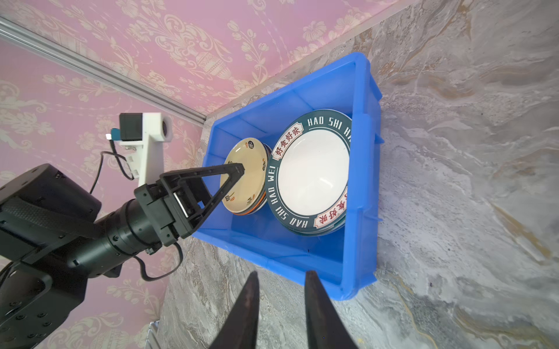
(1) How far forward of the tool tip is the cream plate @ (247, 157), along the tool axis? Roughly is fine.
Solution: 35 centimeters
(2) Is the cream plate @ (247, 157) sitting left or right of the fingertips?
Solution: left
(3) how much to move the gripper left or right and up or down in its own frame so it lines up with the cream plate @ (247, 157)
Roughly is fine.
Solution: 7 centimeters left; 9 centimeters down
